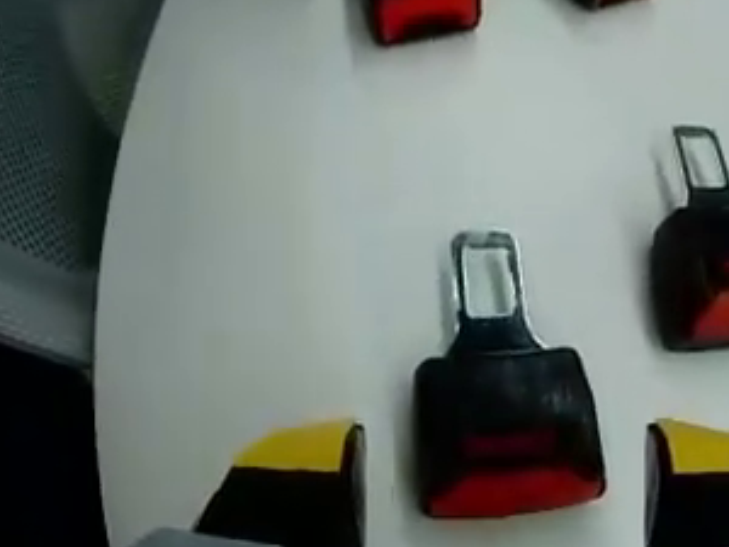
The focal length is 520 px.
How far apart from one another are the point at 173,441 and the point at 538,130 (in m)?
0.181

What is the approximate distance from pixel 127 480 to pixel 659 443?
6.48 inches

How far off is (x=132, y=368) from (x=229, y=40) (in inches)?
6.40

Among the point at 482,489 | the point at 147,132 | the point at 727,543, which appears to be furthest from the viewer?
the point at 147,132

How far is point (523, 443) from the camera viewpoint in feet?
0.399

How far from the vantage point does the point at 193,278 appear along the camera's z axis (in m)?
0.186

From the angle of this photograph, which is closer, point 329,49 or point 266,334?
point 266,334

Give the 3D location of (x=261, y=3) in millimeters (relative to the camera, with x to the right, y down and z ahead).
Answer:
(-62, -140, 247)

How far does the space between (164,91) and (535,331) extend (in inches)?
7.85

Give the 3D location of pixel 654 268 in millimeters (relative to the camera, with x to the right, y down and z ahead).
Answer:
(99, 0, 158)

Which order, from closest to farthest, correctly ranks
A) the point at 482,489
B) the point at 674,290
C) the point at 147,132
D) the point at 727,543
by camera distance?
the point at 727,543 < the point at 482,489 < the point at 674,290 < the point at 147,132

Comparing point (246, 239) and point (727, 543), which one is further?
point (246, 239)

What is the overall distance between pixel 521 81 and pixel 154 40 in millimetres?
196

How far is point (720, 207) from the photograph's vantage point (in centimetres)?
14.4

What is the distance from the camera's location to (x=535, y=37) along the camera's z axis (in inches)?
8.49

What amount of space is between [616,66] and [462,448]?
185mm

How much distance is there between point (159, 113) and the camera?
22.3 cm

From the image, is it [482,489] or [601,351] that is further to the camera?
[601,351]

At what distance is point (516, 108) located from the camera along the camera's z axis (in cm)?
19.9

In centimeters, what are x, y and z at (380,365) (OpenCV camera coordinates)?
(0.4, 3.0, 16.5)

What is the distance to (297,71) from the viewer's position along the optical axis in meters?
0.222

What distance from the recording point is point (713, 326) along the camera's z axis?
0.134 m

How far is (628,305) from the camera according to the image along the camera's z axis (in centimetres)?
16.0
